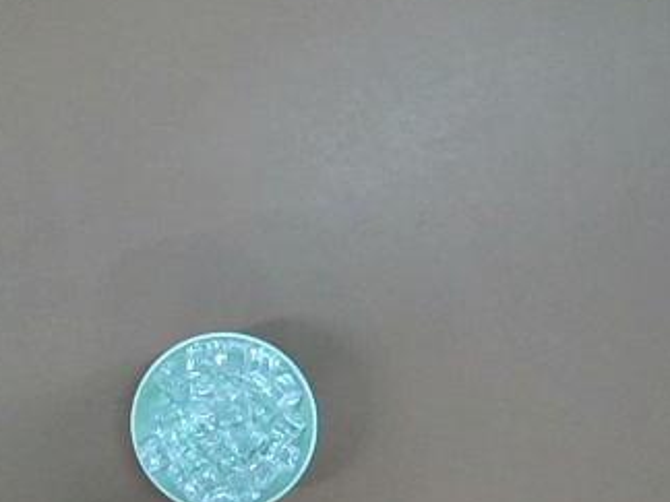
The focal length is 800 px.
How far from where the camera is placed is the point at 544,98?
2.040 feet

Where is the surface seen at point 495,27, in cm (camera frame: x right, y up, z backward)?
(12.1, 16.9, -61.9)

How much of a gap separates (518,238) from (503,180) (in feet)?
0.151

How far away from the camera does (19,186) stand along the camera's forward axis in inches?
24.03

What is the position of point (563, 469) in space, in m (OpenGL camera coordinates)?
(0.182, -0.174, -0.628)

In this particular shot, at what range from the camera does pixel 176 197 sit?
0.615m

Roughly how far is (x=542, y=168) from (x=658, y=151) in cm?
9.1

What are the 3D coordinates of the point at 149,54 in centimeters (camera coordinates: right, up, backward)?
(-14.0, 14.8, -61.2)

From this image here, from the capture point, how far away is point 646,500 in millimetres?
631

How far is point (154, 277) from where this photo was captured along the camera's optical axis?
0.615m

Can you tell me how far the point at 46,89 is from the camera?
0.610 meters

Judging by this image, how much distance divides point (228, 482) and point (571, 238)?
32.1cm

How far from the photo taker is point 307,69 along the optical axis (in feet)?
2.020

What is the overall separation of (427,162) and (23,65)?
0.314 metres

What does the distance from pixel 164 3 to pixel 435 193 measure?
0.820ft

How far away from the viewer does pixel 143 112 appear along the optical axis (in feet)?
2.009

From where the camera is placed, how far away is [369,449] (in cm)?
62.3

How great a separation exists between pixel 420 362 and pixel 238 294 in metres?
0.151
